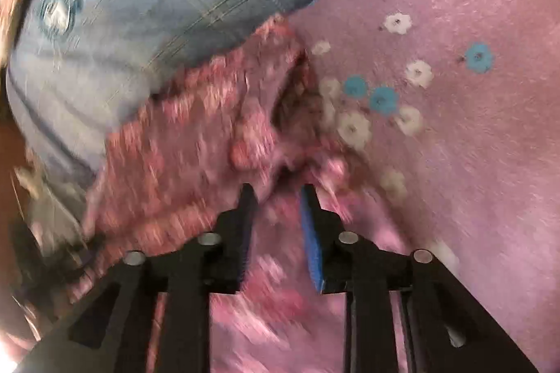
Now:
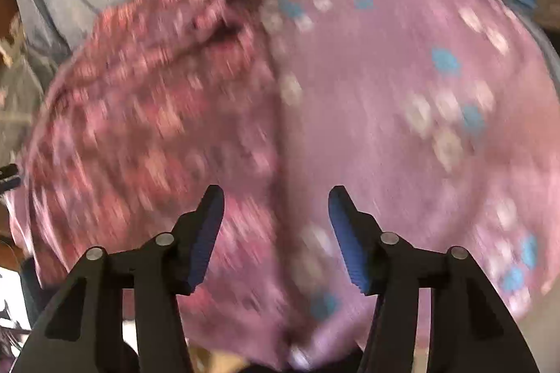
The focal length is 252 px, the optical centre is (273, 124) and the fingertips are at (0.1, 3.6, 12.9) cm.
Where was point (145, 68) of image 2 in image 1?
[182, 232]
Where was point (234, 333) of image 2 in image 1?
out of view
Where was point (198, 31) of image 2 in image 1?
[243, 178]
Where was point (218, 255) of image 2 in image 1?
out of view
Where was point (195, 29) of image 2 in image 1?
[236, 173]
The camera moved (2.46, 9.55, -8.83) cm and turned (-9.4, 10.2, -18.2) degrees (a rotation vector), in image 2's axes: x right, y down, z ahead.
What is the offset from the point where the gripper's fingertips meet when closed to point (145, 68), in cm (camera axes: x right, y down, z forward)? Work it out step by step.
Match in image 1: (182, 232)
Lens distortion: too large to triangulate
Depth by eye ≈ 26.6 cm
Right of the camera ≈ -15.1 cm
Down from the camera ≈ -6.7 cm
From the fingertips = (right, down, depth) − fingertips = (-15.1, -6.7, 26.6) − (0.1, 3.6, 12.9) = (-15.2, -10.3, 13.7) cm
Between the fingers? no
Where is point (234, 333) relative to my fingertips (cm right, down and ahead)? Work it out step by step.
Match in image 1: out of view, so can't triangulate
Depth by eye ≈ 14.7 cm
Right of the camera ≈ -3.1 cm
Down from the camera ≈ 16.6 cm
From the fingertips = (right, down, depth) − fingertips = (-3.1, 16.6, 14.7) − (0.1, 3.6, 12.9) = (-3.2, 13.0, 1.8) cm
Between the fingers? no
